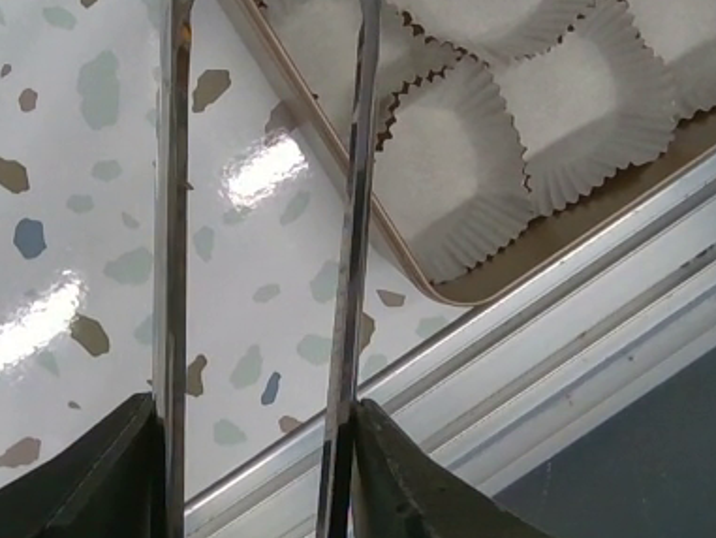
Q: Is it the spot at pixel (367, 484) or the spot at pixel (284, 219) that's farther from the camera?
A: spot at pixel (284, 219)
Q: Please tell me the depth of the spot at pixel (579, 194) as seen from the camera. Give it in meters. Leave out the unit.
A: 0.297
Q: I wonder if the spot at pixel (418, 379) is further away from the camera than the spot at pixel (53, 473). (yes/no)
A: Yes.
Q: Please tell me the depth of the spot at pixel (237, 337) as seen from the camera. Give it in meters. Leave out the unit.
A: 0.307
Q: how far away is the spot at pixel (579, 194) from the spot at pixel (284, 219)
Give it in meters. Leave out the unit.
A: 0.117
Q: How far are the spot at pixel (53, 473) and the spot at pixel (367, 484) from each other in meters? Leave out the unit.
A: 0.045
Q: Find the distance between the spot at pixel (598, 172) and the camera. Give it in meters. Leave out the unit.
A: 0.294
